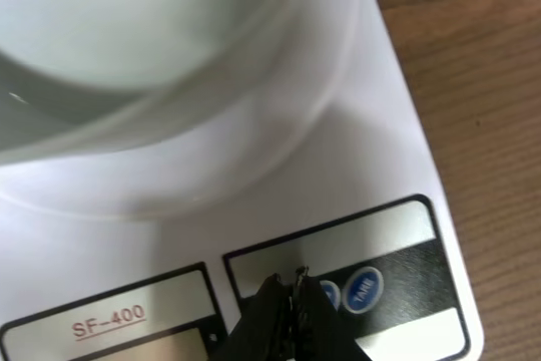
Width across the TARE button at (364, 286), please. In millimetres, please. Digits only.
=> 16
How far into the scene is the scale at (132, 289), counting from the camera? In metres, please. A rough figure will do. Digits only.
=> 0.10
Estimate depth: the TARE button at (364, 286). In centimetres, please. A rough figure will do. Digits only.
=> 10
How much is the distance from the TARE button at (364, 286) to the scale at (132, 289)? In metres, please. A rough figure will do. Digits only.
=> 0.07
